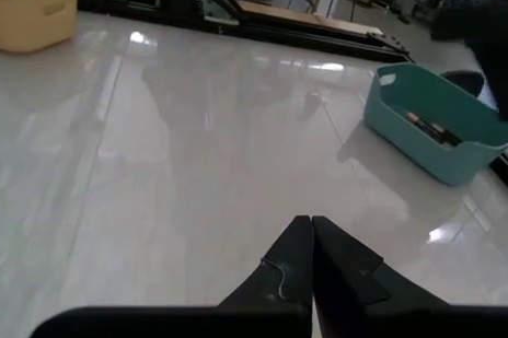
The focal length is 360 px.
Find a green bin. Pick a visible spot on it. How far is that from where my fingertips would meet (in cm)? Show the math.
Where the fingertips would meet: at (309, 232), depth ≈ 10.9 cm
Green bin: at (408, 89), depth ≈ 45.6 cm
Forward = object depth - fingertip depth = 45.6 - 10.9 = 34.7 cm
Right of the fingertips ≈ 16.2 cm
Down from the fingertips ≈ -12.5 cm
Distance = √(forward² + right² + down²) = √(34.7² + 16.2² + (-12.5)²) = 40.3 cm
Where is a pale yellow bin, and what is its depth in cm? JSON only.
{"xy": [12, 9], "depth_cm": 32.0}
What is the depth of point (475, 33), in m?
0.237
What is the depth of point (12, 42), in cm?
34.0
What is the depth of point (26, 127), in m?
0.284
